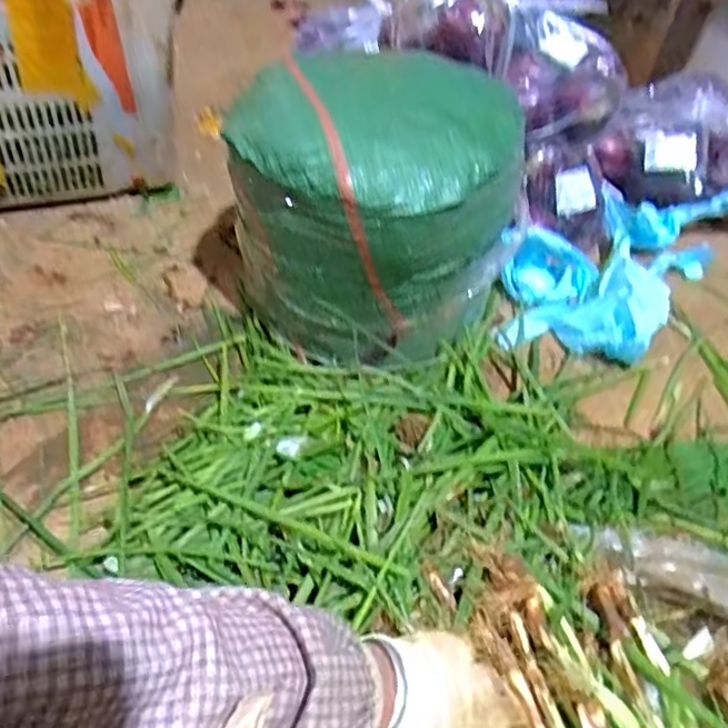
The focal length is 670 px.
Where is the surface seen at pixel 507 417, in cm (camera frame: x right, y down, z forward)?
(14.0, 5.2, 66.4)

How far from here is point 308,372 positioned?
0.68 metres

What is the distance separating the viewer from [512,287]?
2.736 ft

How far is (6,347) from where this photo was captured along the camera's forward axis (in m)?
0.72

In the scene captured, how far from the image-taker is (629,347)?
75.6 cm

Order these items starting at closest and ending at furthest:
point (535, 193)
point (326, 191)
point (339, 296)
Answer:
point (326, 191) < point (339, 296) < point (535, 193)

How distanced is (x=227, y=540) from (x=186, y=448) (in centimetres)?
11.7

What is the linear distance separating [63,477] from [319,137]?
0.39 metres

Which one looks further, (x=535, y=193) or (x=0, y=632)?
(x=535, y=193)

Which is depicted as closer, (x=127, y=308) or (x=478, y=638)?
(x=478, y=638)

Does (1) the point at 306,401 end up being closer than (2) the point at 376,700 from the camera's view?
No

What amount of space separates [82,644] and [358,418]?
42.5cm

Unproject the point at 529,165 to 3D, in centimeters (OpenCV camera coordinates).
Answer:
(20.4, -24.6, 82.8)

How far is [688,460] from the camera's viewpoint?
702 mm

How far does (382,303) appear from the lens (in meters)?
0.66

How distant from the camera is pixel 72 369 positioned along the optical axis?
0.71 meters

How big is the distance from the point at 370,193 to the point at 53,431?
14.98 inches

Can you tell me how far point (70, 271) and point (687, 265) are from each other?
2.655 feet

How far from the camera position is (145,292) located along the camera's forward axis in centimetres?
79.0

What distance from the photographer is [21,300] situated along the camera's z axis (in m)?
0.78

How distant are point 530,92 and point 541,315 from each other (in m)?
0.26

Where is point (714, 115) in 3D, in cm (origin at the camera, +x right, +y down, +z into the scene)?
(50.9, -36.3, 98.7)

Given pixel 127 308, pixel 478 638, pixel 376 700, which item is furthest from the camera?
pixel 127 308
